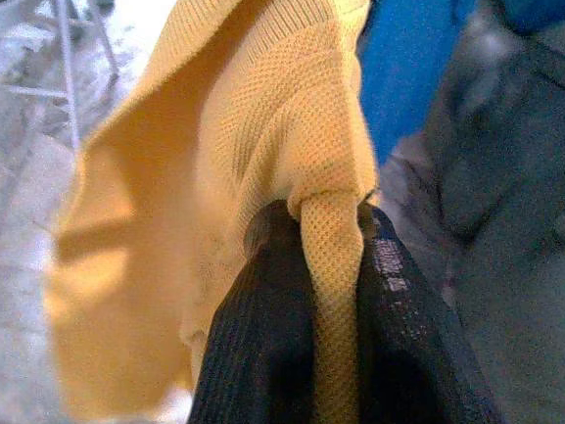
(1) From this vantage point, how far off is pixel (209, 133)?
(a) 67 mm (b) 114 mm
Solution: b
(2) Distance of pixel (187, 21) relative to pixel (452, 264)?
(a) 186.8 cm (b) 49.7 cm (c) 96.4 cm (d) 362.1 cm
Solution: c
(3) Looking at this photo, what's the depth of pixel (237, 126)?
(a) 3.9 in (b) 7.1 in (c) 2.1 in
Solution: a
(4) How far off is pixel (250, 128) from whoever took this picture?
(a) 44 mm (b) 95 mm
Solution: b
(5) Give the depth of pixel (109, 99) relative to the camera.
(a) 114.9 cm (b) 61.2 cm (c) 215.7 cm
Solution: a
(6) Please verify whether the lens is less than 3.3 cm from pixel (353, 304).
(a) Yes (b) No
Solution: b
